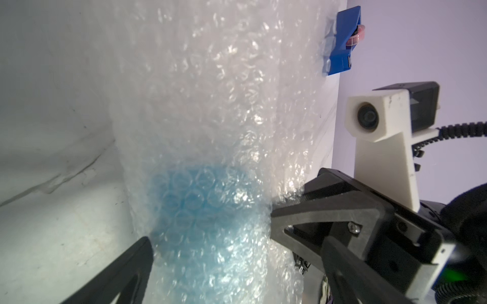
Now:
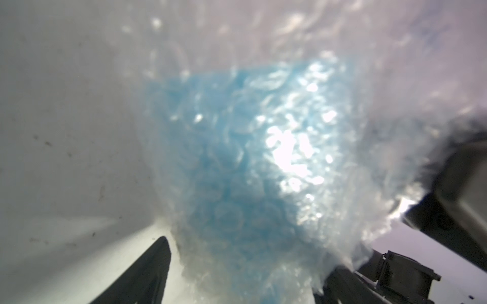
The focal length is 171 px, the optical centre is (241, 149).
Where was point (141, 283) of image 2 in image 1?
on the gripper
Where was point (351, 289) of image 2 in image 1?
moved
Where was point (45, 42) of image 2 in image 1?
out of view
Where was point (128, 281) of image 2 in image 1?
on the gripper
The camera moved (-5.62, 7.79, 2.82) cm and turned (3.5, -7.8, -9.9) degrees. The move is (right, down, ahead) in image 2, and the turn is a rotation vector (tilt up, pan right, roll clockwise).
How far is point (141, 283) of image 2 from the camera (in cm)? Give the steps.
Match in image 1: it moves with the camera, so can't triangulate
Estimated depth ≈ 6.6 cm
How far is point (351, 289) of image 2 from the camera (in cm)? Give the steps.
Match in image 1: it moved, so can't triangulate
Estimated depth ≈ 6.5 cm
